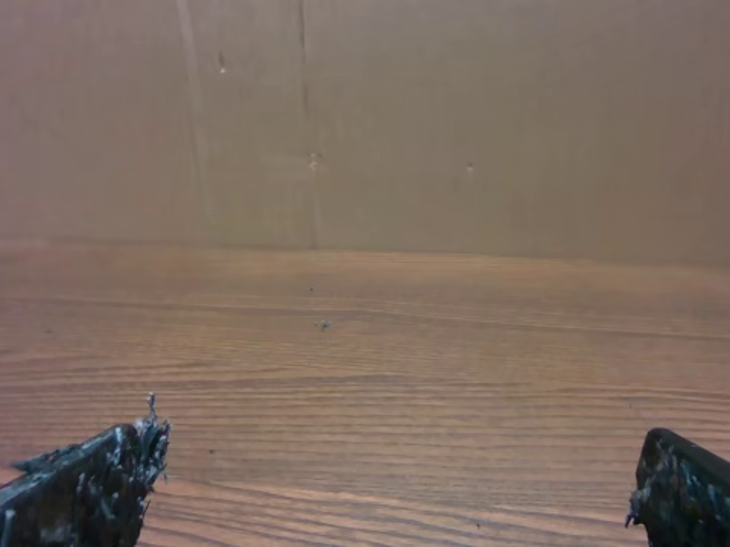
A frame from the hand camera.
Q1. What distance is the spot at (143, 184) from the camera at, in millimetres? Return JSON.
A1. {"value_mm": 662}

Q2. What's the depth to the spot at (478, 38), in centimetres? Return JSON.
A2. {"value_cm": 52.1}

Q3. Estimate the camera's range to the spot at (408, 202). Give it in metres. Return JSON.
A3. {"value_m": 0.610}

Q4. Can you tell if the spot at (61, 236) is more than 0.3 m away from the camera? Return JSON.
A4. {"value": true}

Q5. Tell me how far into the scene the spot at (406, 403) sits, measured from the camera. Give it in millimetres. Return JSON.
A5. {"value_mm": 375}

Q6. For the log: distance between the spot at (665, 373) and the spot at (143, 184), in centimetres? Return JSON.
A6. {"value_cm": 63.3}

